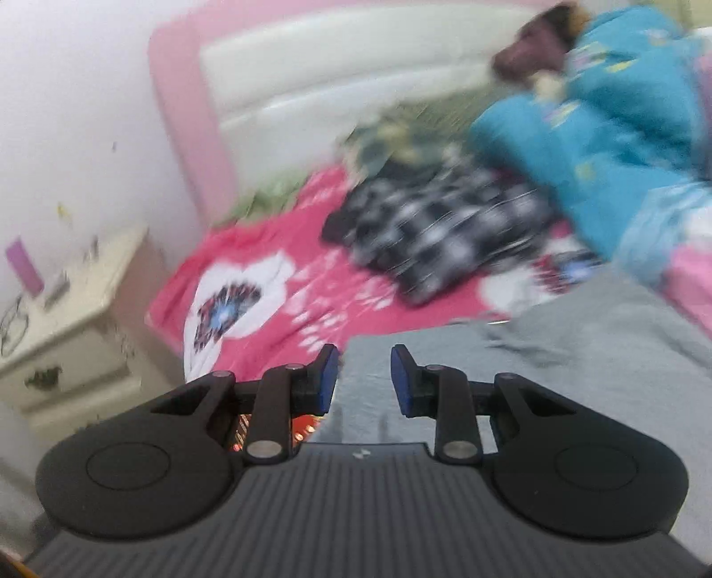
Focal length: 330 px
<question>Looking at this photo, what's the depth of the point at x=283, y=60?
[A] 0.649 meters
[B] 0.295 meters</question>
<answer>[A] 0.649 meters</answer>
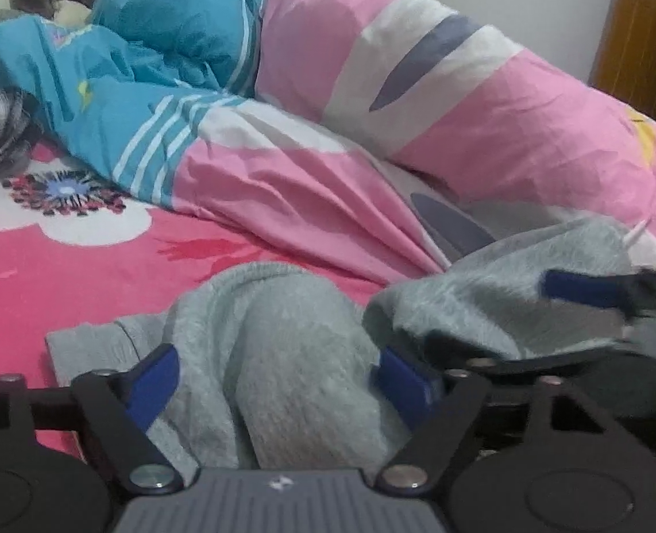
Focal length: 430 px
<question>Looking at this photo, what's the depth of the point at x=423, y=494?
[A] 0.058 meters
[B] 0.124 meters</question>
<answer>[A] 0.058 meters</answer>
